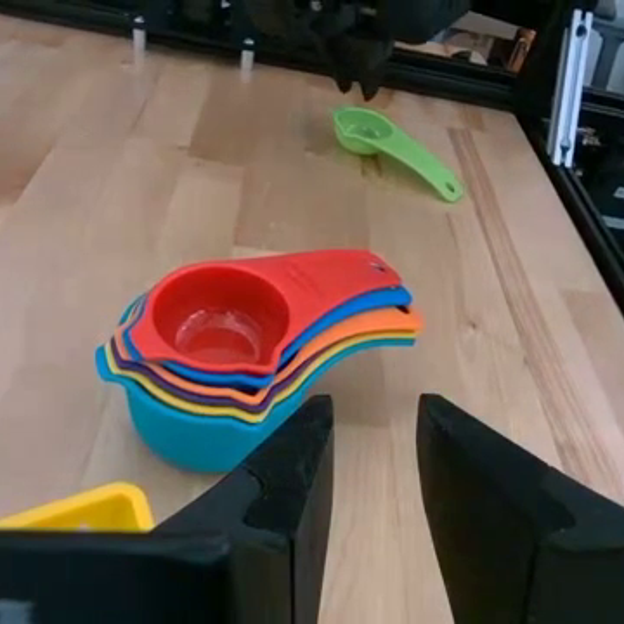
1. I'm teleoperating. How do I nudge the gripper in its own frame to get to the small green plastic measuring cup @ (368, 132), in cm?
right: 3.0 cm, up: 4.1 cm and forward: 41.1 cm
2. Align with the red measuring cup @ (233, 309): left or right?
left
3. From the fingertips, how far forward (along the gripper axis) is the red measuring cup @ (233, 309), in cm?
about 14.8 cm
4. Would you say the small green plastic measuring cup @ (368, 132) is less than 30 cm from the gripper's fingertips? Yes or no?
no
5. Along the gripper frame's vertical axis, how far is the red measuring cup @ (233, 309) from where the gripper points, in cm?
down: 2.9 cm
